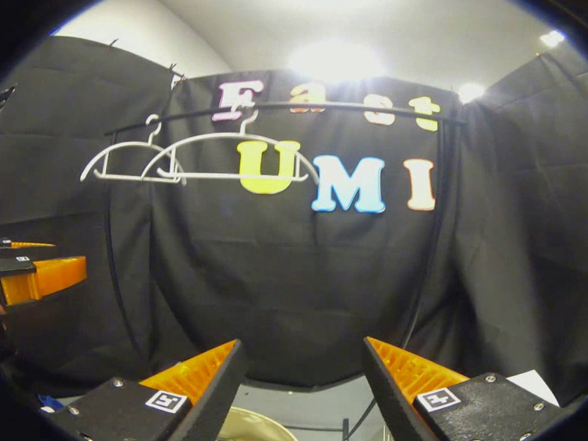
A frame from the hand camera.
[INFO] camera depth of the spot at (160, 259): 113.2 cm
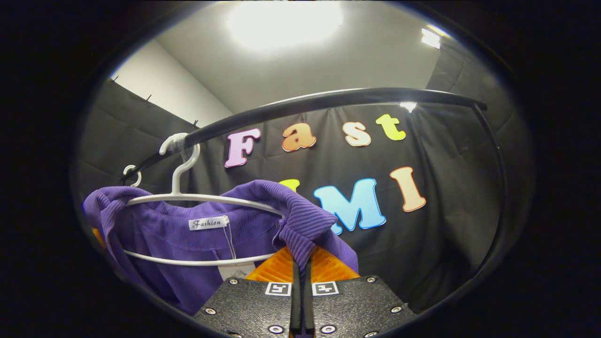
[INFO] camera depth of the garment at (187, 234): 12.2 cm
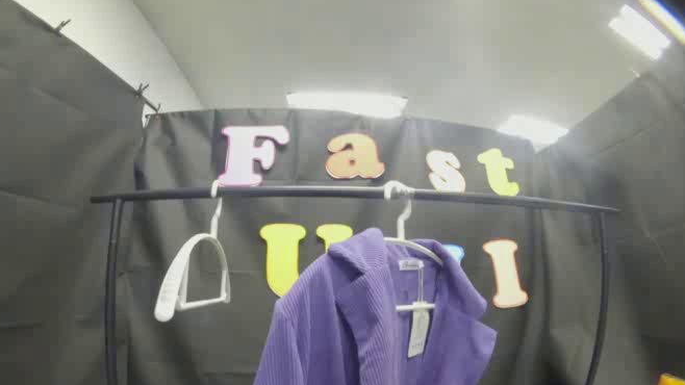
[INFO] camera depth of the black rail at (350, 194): 50.1 cm
